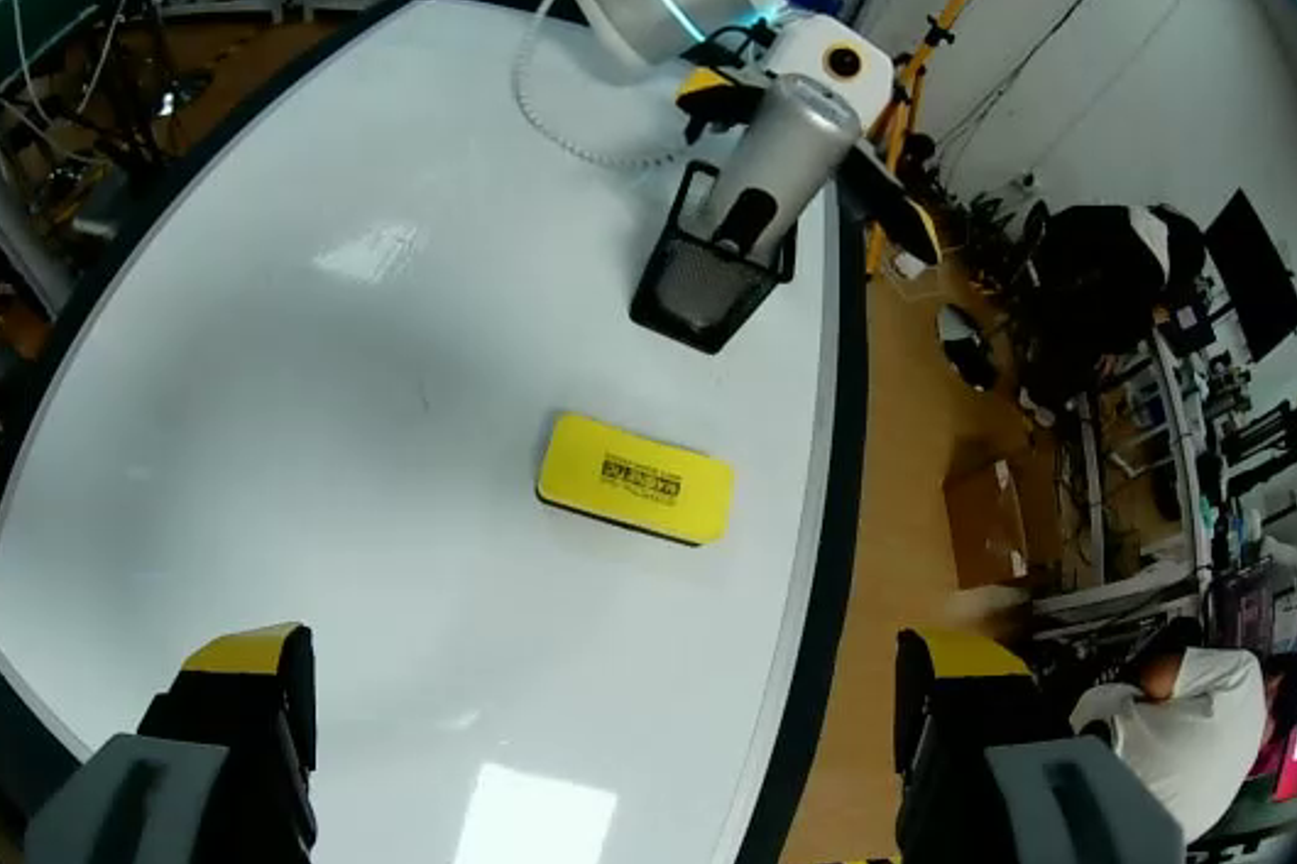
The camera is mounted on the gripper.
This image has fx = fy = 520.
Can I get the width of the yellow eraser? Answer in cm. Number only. 4.9
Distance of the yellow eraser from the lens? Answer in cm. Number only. 28.4
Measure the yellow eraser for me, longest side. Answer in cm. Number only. 10.8
